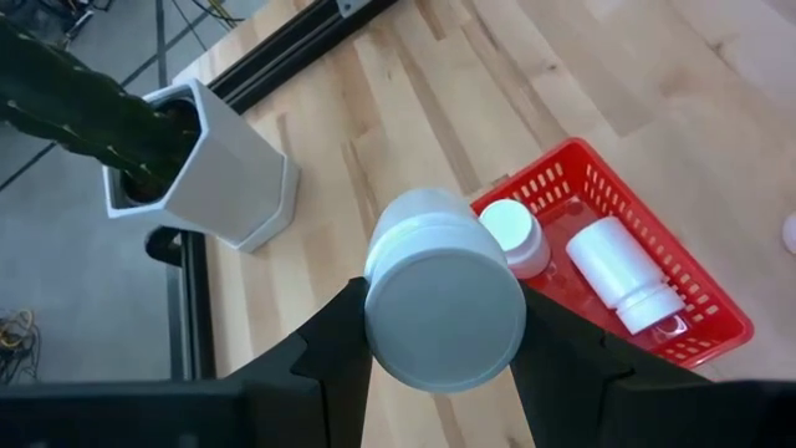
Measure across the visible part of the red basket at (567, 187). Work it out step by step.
Real span ~ 15.3 cm
Opposite edges: (519, 172), (696, 364)
Span in pixels = sqrt((696 - 519)**2 + (364 - 172)**2) = 261 px
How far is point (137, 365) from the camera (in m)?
1.763
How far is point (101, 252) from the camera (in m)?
2.109
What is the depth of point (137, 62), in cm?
239.5
